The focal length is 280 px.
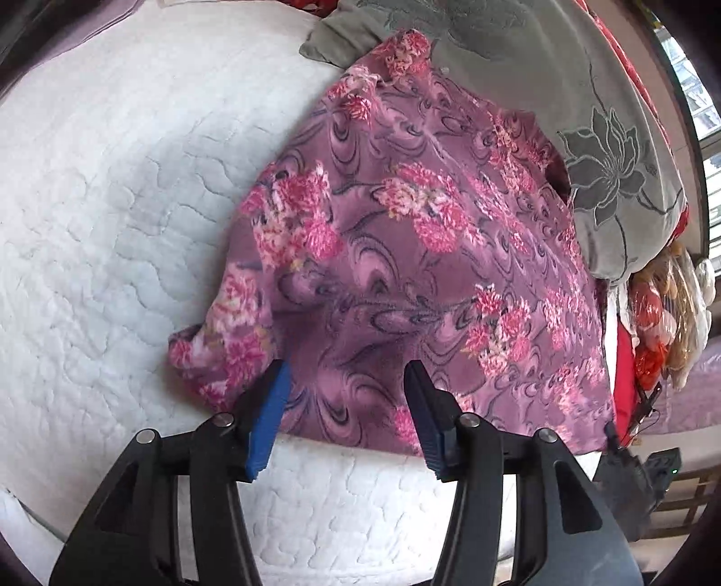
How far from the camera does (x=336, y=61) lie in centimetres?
18.3

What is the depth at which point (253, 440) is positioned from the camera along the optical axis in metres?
0.068

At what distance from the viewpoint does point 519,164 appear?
0.222 m

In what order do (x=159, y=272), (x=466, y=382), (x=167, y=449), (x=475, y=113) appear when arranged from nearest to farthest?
1. (x=167, y=449)
2. (x=159, y=272)
3. (x=466, y=382)
4. (x=475, y=113)

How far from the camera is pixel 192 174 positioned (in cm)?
11.7

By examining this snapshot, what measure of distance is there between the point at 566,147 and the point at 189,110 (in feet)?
1.193

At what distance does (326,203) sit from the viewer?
0.421ft

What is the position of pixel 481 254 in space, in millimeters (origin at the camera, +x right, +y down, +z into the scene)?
(82, -27, 158)

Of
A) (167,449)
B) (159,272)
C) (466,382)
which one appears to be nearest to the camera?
(167,449)

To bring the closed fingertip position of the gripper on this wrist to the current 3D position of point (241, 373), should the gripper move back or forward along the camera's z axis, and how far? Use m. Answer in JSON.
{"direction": "back", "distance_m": 0.029}

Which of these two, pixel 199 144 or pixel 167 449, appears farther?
pixel 199 144

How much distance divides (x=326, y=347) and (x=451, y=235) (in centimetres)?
9.5

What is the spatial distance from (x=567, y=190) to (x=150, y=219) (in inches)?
15.76

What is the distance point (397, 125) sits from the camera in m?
0.161

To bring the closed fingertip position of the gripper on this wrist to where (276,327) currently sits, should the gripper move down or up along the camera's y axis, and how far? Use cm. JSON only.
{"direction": "up", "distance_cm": 2.2}

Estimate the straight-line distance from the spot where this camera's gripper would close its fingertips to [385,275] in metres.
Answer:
0.049

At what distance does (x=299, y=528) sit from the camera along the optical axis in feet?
0.337

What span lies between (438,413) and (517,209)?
226mm

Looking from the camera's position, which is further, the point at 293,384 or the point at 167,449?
the point at 293,384

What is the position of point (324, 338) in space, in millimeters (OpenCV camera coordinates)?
(-11, 18, 119)

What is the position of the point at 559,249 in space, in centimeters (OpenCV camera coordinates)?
(24.7, -5.6, 25.7)

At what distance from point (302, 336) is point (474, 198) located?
0.154 meters

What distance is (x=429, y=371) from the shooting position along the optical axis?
13.6 centimetres

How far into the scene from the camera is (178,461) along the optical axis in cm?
5.7

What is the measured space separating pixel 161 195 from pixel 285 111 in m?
0.099

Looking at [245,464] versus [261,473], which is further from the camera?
[261,473]

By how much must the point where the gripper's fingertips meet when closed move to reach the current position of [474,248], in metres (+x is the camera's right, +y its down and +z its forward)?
(0.076, -0.065, 0.025)
